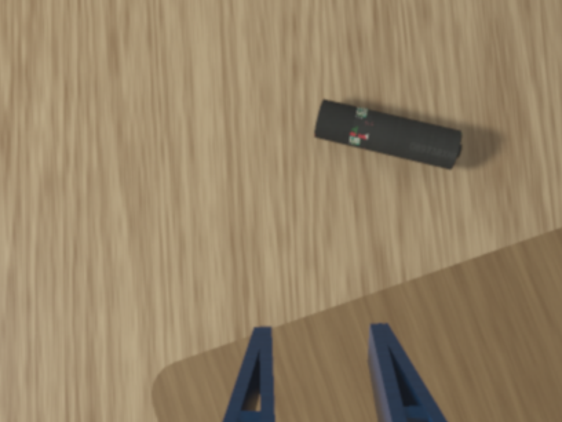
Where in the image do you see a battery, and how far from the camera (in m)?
(389, 134), 0.256 m

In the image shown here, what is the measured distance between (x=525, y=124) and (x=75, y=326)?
0.179 m

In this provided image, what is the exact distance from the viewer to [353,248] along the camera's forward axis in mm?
266

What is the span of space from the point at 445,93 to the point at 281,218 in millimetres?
75

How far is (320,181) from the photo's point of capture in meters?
0.270

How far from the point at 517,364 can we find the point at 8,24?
0.228 meters

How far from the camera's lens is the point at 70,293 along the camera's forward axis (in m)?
0.272

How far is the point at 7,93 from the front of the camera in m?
0.283

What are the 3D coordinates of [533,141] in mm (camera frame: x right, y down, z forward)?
(90, -25, 266)

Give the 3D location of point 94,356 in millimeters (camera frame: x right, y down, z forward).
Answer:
(-68, 53, 269)

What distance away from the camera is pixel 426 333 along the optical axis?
26.0cm

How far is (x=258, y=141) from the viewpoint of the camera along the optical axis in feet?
0.898

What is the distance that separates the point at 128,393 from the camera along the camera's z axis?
0.873 ft

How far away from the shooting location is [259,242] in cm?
26.9
